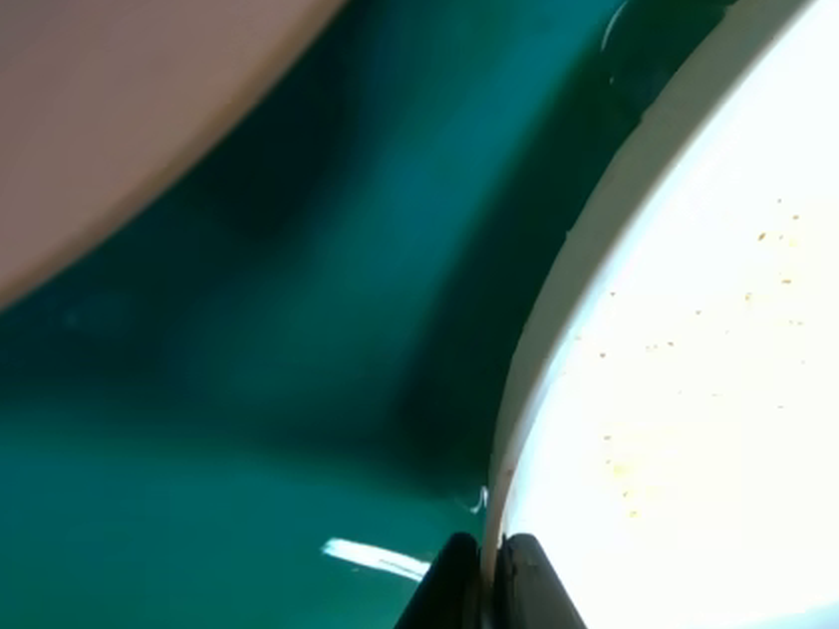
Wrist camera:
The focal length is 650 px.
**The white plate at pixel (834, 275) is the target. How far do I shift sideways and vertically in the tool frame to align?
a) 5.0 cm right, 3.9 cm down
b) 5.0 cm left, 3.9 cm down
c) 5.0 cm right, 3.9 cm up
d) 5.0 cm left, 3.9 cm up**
c

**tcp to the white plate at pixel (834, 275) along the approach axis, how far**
1.6 cm

